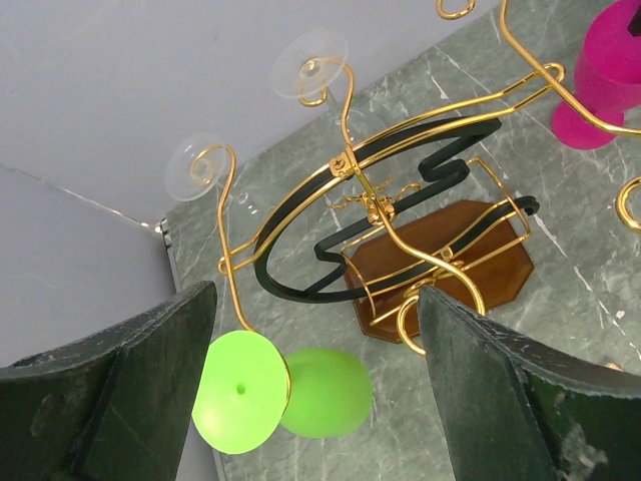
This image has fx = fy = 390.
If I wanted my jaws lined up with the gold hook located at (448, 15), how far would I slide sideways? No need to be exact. right 4 inches
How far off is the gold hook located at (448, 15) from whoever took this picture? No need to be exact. 12 inches
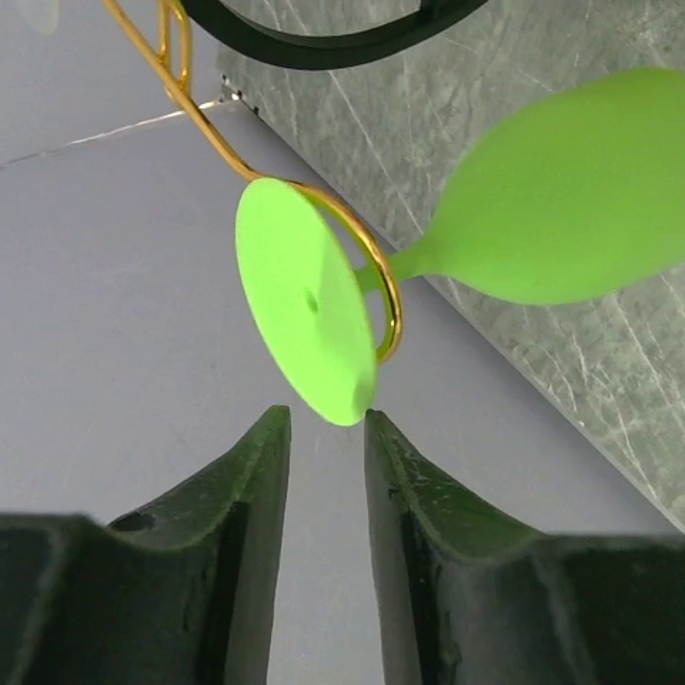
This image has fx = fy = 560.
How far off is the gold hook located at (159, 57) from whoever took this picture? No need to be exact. 7 inches
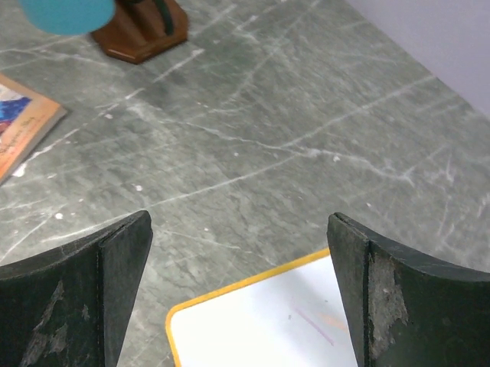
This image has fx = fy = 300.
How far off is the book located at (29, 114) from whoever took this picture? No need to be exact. 15 inches
